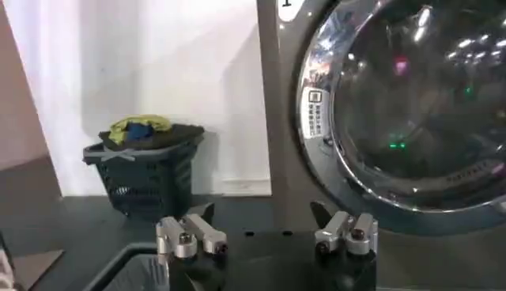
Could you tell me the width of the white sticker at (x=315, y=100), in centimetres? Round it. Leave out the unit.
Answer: 5
